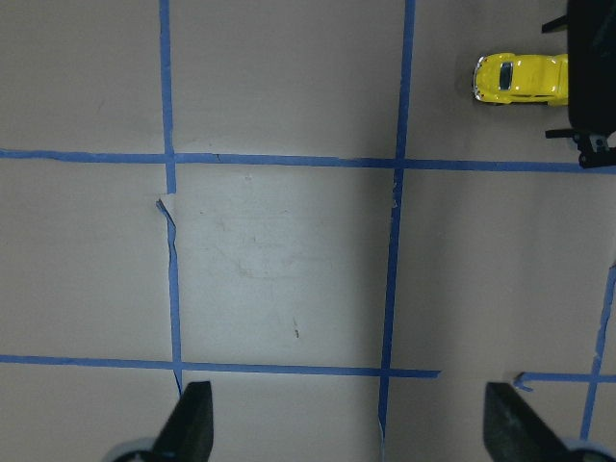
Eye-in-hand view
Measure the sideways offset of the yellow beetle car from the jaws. 16.8 centimetres right
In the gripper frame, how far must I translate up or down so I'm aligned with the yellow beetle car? 17.3 centimetres up
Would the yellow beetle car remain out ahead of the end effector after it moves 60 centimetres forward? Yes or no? no
